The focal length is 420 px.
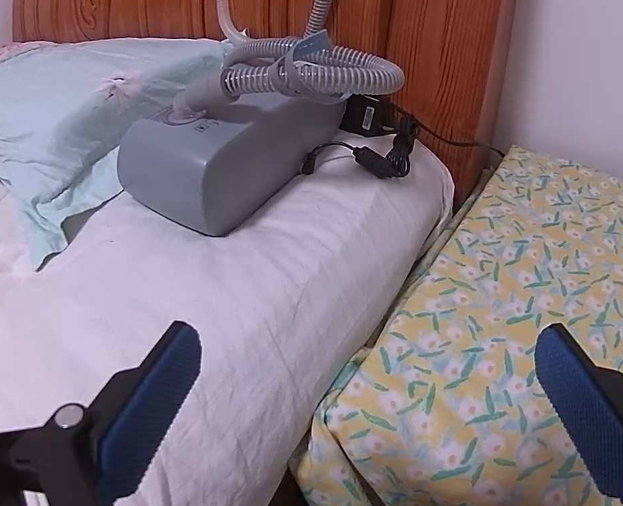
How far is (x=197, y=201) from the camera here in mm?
337

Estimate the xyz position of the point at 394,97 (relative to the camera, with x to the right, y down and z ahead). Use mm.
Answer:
(108, -207, 517)

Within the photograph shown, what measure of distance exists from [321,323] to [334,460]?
11.0 centimetres

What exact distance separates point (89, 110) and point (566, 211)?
598 mm

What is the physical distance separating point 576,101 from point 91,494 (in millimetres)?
689

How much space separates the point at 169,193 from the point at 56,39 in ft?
3.211

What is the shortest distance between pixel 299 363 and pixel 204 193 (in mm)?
154

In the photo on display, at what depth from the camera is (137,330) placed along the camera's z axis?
28.6cm

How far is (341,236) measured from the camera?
36.8 centimetres

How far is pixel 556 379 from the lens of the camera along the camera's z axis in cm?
9.0

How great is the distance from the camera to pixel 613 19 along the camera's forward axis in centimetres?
40.3

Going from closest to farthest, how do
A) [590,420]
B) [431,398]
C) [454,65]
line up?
[590,420]
[431,398]
[454,65]

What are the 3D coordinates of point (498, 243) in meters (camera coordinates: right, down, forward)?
(0.201, -0.008, 0.418)

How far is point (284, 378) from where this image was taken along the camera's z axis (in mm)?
289

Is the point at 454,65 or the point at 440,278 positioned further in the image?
the point at 454,65

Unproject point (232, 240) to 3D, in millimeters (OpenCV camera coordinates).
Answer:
(-69, -10, 361)

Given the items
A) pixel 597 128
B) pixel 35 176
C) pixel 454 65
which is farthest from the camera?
pixel 597 128

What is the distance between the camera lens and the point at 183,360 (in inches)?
4.06

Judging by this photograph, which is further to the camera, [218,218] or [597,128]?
[597,128]

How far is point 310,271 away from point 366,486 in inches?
7.69

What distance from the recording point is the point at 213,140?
33.2 centimetres

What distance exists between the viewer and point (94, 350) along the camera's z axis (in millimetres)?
275

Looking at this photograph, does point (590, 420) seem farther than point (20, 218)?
No
